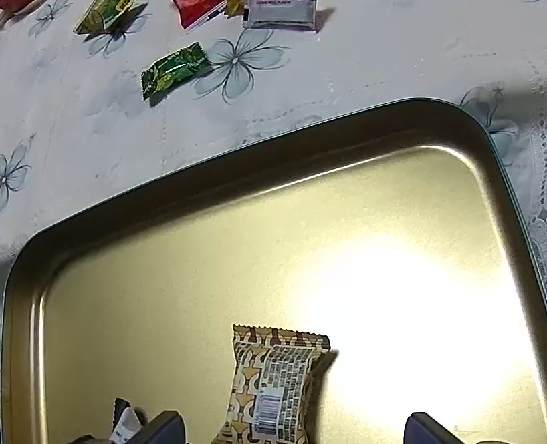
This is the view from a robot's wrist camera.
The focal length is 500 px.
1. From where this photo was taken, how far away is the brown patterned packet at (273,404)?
Somewhere near 21.3 centimeters.
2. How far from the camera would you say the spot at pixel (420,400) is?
Approximately 20.7 centimeters.
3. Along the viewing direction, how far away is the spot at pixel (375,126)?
Depth: 25.8 centimeters.
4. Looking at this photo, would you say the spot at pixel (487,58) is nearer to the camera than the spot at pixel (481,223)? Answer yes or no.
no
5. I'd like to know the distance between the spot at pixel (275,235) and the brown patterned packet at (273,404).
Estimated: 9.5 centimeters.
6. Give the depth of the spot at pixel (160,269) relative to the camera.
I'd say 29.4 centimeters.
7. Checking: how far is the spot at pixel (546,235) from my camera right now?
Maybe 24.7 centimeters.
